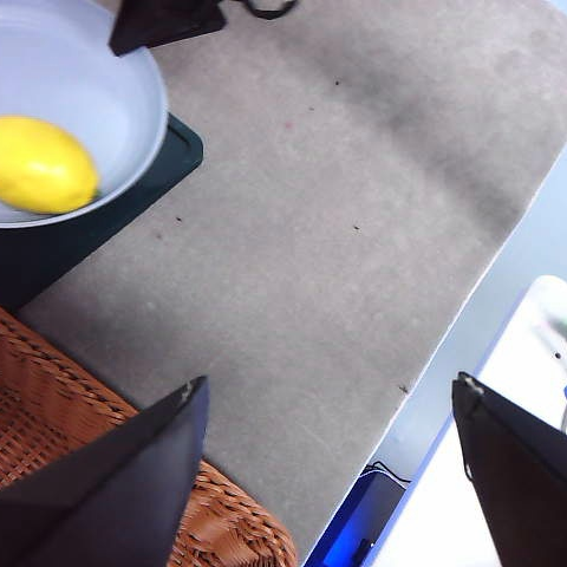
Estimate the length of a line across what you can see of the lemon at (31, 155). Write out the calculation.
Actual span ~ 6.4 cm
Edge pixels: (20, 210), (39, 120)
Span in pixels = sqrt((39 - 20)**2 + (210 - 120)**2) = 92 px
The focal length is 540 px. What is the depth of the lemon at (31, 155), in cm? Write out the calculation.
Distance = focal length * actual span / span in pixels = 540 * 6.4 / 92 = 37.6 cm
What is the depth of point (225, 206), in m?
0.501
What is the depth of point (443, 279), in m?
0.525
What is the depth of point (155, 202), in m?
0.484
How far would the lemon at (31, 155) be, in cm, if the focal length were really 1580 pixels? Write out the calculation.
Distance = focal length * actual span / span in pixels = 1580 * 6.4 / 92 = 109.9 cm
